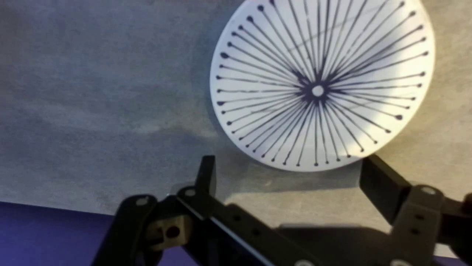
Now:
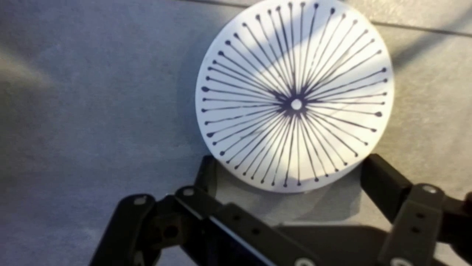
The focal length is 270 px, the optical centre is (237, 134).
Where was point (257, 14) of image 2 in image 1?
out of view
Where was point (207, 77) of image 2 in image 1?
moved
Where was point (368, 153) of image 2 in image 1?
moved
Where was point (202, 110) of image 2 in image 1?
moved
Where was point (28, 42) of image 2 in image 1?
out of view
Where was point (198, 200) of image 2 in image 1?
on the gripper
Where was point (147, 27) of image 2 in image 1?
out of view
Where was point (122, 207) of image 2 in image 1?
on the gripper
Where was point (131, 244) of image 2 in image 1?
on the gripper
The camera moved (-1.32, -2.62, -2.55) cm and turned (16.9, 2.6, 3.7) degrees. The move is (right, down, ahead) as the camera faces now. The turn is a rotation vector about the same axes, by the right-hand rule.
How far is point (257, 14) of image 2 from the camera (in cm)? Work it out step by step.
Same point in image 1: out of view, so can't triangulate
Depth ~ 12.7 cm
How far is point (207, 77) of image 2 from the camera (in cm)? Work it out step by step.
Same point in image 1: it moved, so can't triangulate
Depth ~ 13.5 cm
